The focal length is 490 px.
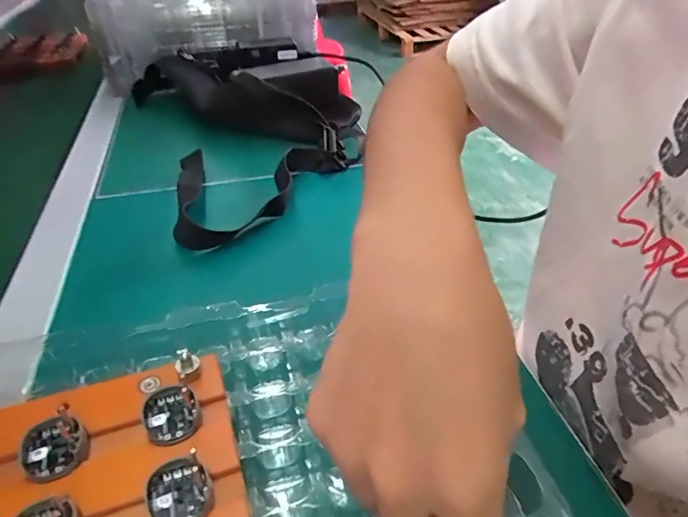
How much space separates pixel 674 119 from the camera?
8.47 inches

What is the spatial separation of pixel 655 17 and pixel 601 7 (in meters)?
0.035

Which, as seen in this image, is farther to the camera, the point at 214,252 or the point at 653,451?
the point at 214,252

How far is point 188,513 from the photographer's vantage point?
0.649 feet

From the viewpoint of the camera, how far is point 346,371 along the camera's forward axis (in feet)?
0.596

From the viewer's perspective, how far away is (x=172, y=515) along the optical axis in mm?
197

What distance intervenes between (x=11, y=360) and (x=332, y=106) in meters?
0.467

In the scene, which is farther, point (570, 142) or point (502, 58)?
point (502, 58)

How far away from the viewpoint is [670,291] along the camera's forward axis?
0.209 metres

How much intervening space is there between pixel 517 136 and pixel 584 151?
72mm

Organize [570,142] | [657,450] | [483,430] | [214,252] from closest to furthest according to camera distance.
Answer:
[483,430]
[657,450]
[570,142]
[214,252]

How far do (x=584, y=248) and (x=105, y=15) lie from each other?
607 millimetres

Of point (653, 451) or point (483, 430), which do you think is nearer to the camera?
point (483, 430)

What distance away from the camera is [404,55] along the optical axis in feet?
8.948

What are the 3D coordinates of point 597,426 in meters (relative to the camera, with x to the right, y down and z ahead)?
(0.130, 0.085, 0.251)

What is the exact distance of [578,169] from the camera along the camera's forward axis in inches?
10.47

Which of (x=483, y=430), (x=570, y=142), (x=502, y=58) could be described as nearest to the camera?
(x=483, y=430)

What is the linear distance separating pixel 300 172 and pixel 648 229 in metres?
0.346

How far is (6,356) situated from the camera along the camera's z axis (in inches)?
11.34

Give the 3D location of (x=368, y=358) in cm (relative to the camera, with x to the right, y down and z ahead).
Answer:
(0.9, 3.6, 17.8)

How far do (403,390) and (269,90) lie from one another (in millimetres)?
467

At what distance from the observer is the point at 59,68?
855 millimetres

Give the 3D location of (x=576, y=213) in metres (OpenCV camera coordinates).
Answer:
(0.128, -0.025, 0.272)
